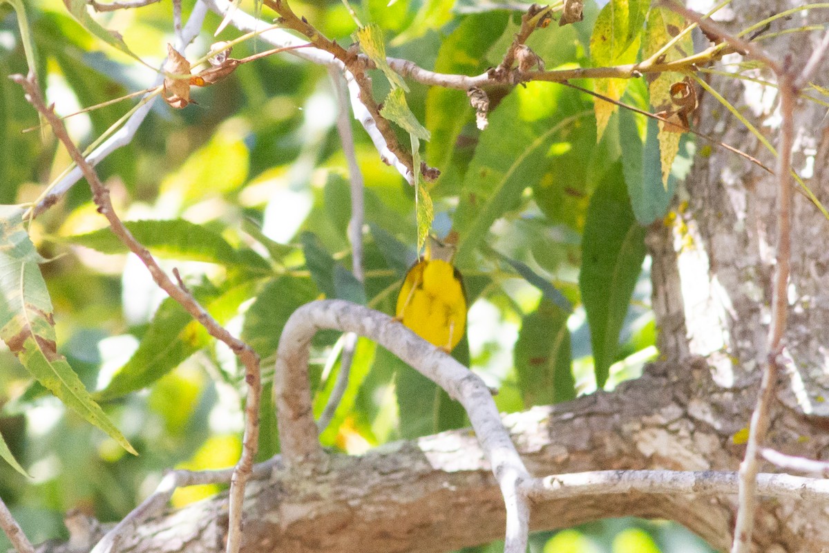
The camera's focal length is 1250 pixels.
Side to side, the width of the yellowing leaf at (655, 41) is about 3.0 cm.
